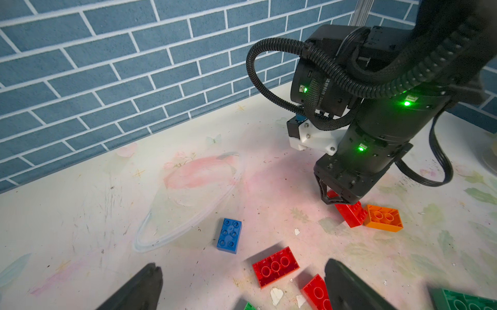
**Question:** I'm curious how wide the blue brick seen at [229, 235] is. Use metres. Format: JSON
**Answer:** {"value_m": 0.033}

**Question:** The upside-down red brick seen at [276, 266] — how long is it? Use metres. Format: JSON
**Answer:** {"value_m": 0.064}

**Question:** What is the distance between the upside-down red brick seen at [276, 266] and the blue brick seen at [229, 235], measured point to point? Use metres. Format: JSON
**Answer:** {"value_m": 0.085}

